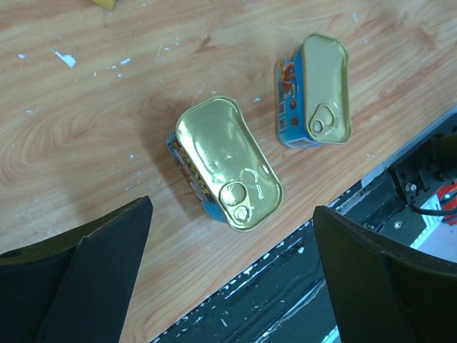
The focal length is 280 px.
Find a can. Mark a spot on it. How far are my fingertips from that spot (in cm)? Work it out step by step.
Where the fingertips would meet: at (231, 208), depth: about 14.9 cm
Can: at (215, 149), depth: about 20.5 cm
Ahead = object depth - fingertip depth = 20.5 - 14.9 = 5.6 cm
Right of the fingertips: about -1.2 cm
Down from the fingertips: about -3.6 cm
Straight-line distance = sqrt(ahead^2 + right^2 + down^2) = sqrt(5.6^2 + (-1.2)^2 + (-3.6)^2) = 6.8 cm
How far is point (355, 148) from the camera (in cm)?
33.4
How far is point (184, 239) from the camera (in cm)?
24.0
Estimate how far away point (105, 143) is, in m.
0.218
